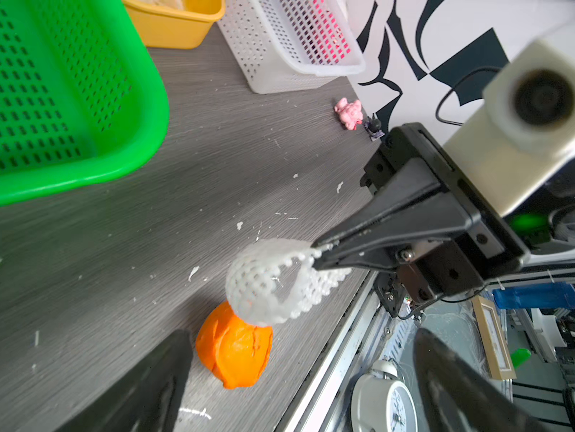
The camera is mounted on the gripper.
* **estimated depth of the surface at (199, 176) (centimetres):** 28.8
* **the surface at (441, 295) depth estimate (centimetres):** 15.3
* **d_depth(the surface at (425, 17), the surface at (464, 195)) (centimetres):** 41.3
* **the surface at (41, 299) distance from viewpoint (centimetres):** 18.3
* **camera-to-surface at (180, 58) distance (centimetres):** 32.0
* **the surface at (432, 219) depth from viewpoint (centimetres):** 12.1
